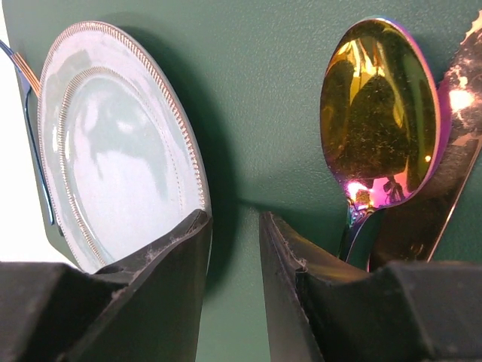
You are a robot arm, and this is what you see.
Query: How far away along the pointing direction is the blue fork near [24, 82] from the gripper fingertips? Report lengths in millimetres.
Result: 205 millimetres ahead.
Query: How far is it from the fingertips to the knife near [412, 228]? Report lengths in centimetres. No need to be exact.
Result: It's 8 centimetres.
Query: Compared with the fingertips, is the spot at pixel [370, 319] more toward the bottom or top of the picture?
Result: The spot at pixel [370, 319] is nearer the bottom of the picture than the fingertips.
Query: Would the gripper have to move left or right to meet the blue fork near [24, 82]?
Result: That's left.
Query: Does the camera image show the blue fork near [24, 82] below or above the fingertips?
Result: In the camera image, the blue fork near [24, 82] is above the fingertips.
